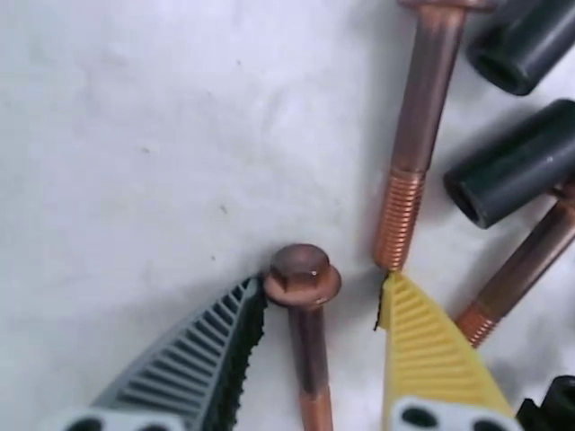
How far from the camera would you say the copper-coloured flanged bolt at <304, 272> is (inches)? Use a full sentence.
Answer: The estimated depth of the copper-coloured flanged bolt at <304, 272> from the camera is 4.5in.
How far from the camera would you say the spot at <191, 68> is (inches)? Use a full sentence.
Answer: The estimated depth of the spot at <191, 68> from the camera is 4.1in.
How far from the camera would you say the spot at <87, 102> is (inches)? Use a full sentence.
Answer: The estimated depth of the spot at <87, 102> from the camera is 4.1in.
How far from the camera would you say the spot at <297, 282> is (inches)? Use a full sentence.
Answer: The estimated depth of the spot at <297, 282> from the camera is 4.5in.
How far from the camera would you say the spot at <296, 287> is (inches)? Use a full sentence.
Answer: The estimated depth of the spot at <296, 287> from the camera is 4.5in.
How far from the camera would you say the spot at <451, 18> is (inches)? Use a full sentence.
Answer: The estimated depth of the spot at <451, 18> from the camera is 3.8in.
